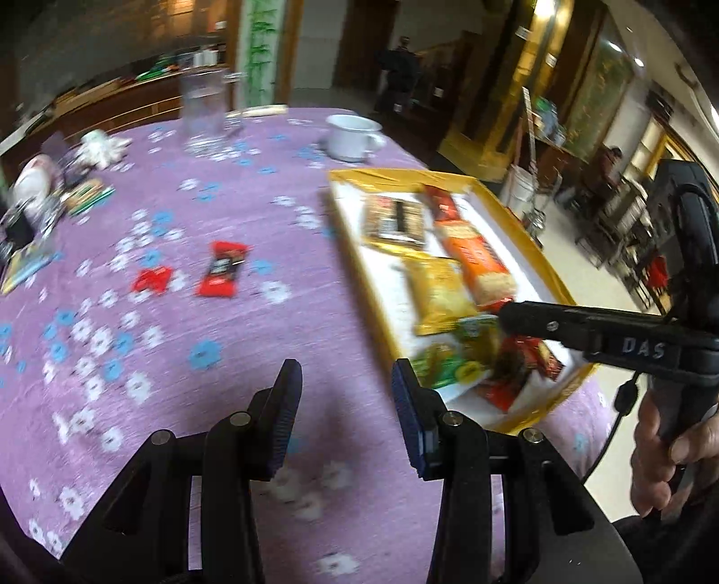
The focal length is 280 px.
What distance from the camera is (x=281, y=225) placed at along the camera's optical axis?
0.984 feet

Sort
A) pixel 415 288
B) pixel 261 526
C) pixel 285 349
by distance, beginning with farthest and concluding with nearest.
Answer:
pixel 415 288, pixel 285 349, pixel 261 526

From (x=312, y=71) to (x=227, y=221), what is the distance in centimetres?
481.8

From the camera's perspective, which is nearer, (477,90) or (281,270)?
(281,270)

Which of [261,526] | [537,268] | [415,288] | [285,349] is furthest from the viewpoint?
[537,268]

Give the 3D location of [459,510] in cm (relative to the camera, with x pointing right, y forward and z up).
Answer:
(2.5, 4.3, -4.7)

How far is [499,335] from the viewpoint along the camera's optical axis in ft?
0.691

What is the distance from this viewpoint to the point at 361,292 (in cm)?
25.9

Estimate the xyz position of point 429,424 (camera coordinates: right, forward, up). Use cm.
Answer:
(2.6, 7.6, -4.0)

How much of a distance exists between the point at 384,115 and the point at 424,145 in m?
0.897

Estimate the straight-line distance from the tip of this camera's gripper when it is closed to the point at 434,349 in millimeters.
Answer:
96

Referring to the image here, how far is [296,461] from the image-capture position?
0.525 ft

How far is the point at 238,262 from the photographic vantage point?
0.248 metres

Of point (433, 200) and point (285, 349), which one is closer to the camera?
point (285, 349)

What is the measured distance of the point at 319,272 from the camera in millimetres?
267

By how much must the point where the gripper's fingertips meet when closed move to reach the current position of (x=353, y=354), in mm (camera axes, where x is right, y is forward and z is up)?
(7, 89, -13)

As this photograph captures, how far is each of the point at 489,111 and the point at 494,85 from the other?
22.0cm

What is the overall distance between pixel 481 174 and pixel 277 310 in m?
2.229

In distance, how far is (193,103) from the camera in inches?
12.13

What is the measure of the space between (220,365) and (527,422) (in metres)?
0.235

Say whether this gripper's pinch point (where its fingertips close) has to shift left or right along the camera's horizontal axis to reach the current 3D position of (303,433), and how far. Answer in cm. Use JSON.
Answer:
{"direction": "left", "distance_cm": 2.9}

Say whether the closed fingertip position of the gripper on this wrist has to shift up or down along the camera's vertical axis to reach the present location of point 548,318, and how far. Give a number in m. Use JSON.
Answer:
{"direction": "up", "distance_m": 0.022}

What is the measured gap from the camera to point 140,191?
30.1 centimetres

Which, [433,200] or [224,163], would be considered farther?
[224,163]

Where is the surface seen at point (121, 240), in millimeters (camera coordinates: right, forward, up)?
(-261, 240, 63)

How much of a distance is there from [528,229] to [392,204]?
2058 mm

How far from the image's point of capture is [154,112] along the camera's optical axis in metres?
0.734
